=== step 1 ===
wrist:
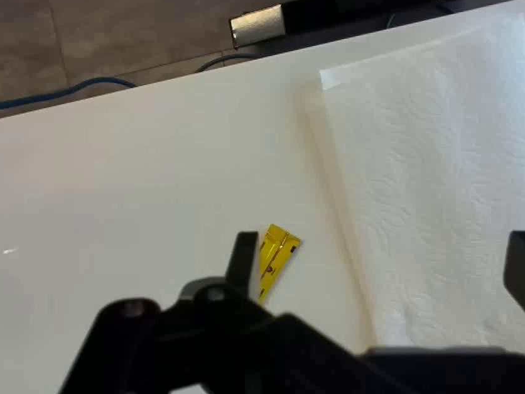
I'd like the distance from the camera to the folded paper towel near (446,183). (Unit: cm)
approximately 35.3 centimetres
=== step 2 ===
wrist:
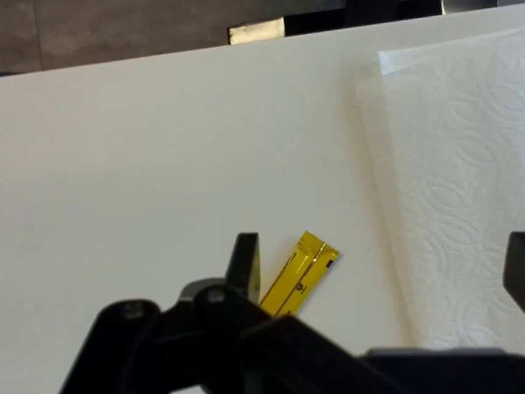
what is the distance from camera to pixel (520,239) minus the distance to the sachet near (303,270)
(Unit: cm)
approximately -18.2 centimetres
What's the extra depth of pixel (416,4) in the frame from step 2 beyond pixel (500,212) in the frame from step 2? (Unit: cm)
approximately 73.0 centimetres
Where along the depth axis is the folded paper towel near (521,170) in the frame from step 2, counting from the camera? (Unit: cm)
approximately 29.1 centimetres
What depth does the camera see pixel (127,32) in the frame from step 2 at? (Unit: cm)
approximately 127.0 centimetres
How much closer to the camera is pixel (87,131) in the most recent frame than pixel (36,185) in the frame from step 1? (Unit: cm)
9.6 centimetres
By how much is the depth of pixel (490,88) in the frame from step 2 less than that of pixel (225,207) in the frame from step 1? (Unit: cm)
12.2 centimetres
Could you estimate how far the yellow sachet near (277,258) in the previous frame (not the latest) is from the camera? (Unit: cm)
approximately 40.0 centimetres
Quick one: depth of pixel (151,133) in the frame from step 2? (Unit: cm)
approximately 34.4 centimetres
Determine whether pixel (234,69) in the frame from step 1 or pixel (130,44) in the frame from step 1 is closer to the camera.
pixel (234,69) in the frame from step 1
